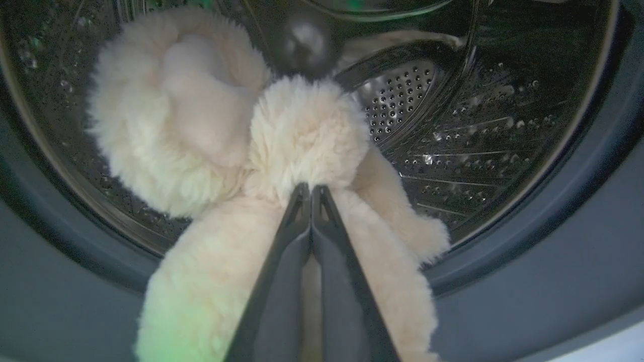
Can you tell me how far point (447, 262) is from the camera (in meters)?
0.198

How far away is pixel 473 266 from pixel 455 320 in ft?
0.137

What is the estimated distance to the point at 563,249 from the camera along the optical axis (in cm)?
13.9

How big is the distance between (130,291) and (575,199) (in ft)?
0.927

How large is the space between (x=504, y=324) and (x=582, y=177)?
104 millimetres

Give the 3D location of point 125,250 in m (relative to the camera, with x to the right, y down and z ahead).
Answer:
(-0.128, 0.050, 0.161)

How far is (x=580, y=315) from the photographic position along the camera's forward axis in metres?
0.122

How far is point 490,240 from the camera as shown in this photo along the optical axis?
0.183 meters

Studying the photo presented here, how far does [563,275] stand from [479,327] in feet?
0.200

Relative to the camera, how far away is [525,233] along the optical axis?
6.41 inches

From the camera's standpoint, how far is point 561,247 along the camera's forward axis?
0.458ft

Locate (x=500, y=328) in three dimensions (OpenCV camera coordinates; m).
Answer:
(0.119, 0.099, 0.151)

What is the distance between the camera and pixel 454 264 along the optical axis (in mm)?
193

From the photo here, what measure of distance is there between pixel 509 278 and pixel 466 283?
0.094 ft

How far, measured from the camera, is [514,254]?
164mm

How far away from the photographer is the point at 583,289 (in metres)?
0.124

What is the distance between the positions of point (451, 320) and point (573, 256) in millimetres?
87

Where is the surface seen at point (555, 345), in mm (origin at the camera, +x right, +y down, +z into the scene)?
(134, 95, 126)
